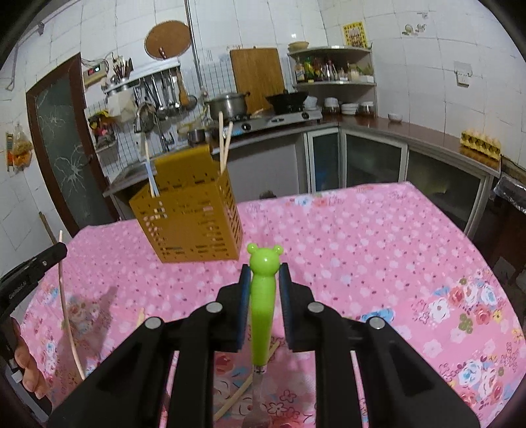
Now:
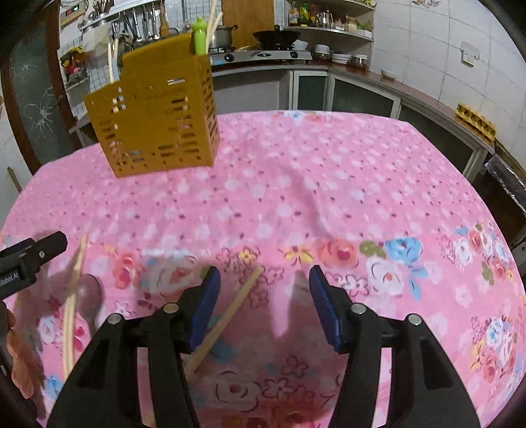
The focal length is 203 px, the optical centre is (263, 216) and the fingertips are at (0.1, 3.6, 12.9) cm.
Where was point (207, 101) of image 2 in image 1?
[230, 209]
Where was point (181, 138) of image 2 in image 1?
[213, 241]
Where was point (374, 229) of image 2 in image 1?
[355, 307]
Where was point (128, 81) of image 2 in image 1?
[166, 197]
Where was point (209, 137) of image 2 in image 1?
[234, 239]
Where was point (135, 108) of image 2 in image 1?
[175, 218]
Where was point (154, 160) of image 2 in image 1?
[193, 254]
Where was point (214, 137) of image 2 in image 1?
[237, 236]
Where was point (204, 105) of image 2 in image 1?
[228, 218]
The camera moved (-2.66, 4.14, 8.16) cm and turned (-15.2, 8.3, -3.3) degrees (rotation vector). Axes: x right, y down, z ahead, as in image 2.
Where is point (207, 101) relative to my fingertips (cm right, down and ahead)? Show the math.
Same point in image 1: (230, 209)
Lens distortion: too large to triangulate
Estimated depth ≈ 19.7 cm
Right of the camera ≈ -6.3 cm
Down from the camera ≈ -13.0 cm
From the fingertips = (right, down, depth) - fingertips = (-6.3, -13.0, 19.7) - (0.1, 3.6, 12.9) = (-6.4, -16.6, 6.8) cm
Between the fingers? no
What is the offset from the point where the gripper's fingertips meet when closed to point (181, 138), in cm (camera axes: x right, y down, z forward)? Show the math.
Same point in image 1: (213, 241)
Lens distortion: too large to triangulate
Estimated depth ≈ 20.2 cm
Right of the camera ≈ -9.1 cm
Down from the camera ≈ -8.6 cm
From the fingertips = (right, down, depth) - fingertips = (-9.1, -8.6, 20.2) - (0.1, 3.6, 12.9) = (-9.2, -12.2, 7.3) cm
Between the fingers? no
